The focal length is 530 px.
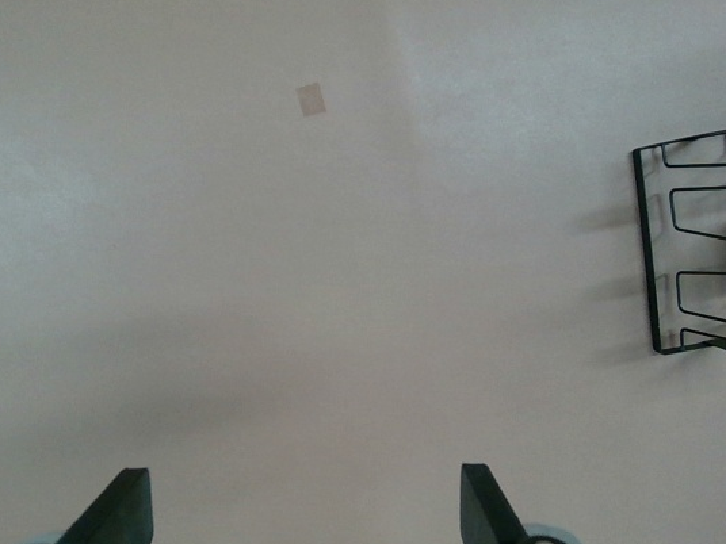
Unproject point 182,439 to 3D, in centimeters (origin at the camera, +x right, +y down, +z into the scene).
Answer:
(-19.9, 18.4, 56.4)

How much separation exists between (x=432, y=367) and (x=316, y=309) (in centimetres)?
14.2

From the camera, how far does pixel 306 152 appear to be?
1.757 feet

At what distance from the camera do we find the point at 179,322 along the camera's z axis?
548 mm

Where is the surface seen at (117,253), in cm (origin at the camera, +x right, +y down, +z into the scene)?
(-25.6, -1.9, 53.5)

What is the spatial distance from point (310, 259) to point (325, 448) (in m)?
0.21

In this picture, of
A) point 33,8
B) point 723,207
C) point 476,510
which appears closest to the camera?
point 476,510

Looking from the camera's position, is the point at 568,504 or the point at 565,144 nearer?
the point at 565,144

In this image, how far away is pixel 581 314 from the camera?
0.58 metres

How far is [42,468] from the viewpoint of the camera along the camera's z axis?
557 millimetres

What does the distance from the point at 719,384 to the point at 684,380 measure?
4.1 centimetres

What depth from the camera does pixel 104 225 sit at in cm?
53.0

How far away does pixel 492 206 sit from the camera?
21.90 inches

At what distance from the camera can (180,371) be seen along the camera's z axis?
1.820 ft

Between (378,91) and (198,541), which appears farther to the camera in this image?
(198,541)

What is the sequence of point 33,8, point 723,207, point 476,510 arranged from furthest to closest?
point 723,207, point 33,8, point 476,510

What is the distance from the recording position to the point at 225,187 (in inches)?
21.03

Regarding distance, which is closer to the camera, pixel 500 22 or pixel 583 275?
pixel 500 22

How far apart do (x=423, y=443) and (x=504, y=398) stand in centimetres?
10.3

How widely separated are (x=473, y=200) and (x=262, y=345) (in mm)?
271

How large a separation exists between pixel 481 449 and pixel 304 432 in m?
0.20

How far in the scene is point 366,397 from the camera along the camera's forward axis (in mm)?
573

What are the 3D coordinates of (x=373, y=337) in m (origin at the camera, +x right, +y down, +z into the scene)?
(0.010, 0.071, 0.565)
